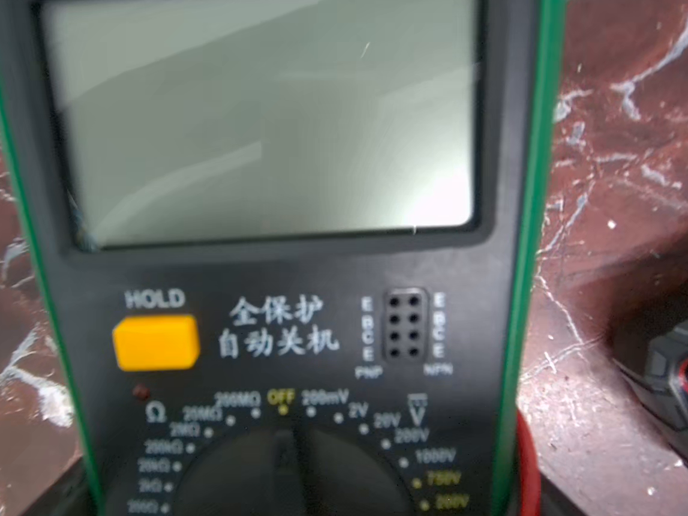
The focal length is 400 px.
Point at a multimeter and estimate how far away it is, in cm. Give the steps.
Pixel: (272, 50)
Endpoints: (24, 229), (538, 229)
Size in pixels = 538 − 24 = 514 px
Physical size ≈ 7.9 cm
Distance = focal length × physical size / size in pixels = 400 × 7.9 / 514 = 6.1 cm
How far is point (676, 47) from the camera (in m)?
0.157
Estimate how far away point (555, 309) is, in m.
0.169
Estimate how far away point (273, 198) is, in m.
0.062
